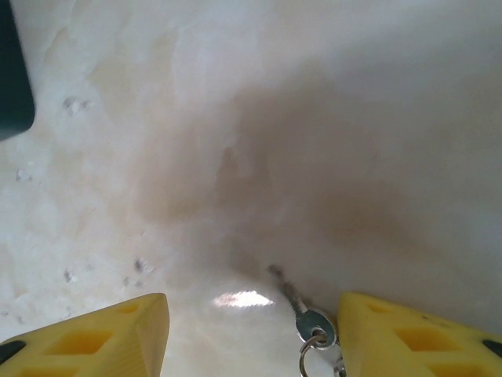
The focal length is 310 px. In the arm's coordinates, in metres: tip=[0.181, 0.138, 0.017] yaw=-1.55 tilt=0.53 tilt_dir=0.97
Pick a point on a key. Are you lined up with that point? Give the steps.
Key: at (312, 322)
Going straight down, the gripper lands at: (266, 293)
Offset right in the image ≈ 0.016 m
Offset up in the image ≈ -0.005 m
Image right, in the arm's axes = (cos(yaw), sin(yaw)) = (cos(-1.55), sin(-1.55)) = (0.021, -1.000)
Image up, in the arm's axes = (-sin(yaw), cos(yaw)) = (1.000, 0.021)
Move = offset right × image right + offset up × image up = 0.016 × (0.021, -1.000) + (-0.005) × (1.000, 0.021) = (-0.005, -0.016) m
Goal = tip + move = (0.181, 0.138) + (-0.005, -0.016) = (0.176, 0.122) m
Distance to move = √((-0.005)² + (-0.016)²) = 0.017 m
Lined up (within 0.02 m)? 0.017 < 0.02, so yes
